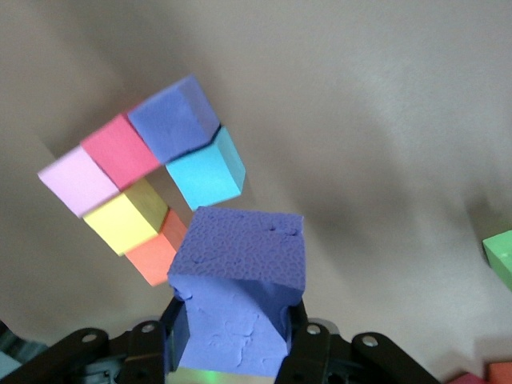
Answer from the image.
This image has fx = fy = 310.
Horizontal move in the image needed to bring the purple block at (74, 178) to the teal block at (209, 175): right.
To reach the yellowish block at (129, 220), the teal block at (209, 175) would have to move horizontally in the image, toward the left.
